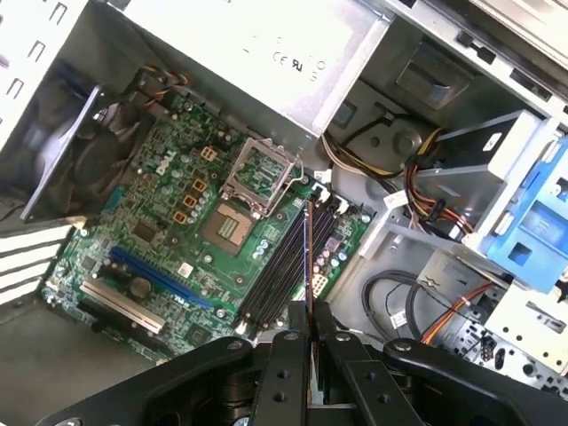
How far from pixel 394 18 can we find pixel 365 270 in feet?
0.794

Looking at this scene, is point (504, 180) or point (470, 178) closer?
point (504, 180)

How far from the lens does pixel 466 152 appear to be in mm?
240

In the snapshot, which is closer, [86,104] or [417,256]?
[86,104]

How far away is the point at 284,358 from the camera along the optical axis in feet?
0.329

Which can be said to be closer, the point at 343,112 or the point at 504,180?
the point at 504,180

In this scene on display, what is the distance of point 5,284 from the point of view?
0.945 feet

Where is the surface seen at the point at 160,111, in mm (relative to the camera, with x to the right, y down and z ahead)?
(-110, -93, 307)

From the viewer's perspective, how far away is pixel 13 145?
187 millimetres

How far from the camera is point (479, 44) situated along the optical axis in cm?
18.9

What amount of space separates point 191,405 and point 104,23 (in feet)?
0.688

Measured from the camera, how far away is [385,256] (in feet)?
1.204

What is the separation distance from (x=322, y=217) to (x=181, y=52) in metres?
0.196

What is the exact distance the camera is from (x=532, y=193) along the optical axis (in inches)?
7.79

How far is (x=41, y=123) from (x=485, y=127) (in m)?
0.275

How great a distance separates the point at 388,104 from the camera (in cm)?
34.9

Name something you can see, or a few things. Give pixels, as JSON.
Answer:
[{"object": "ram", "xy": [308, 266]}]

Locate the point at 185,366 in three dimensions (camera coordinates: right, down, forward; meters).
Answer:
(-0.027, 0.041, 0.096)
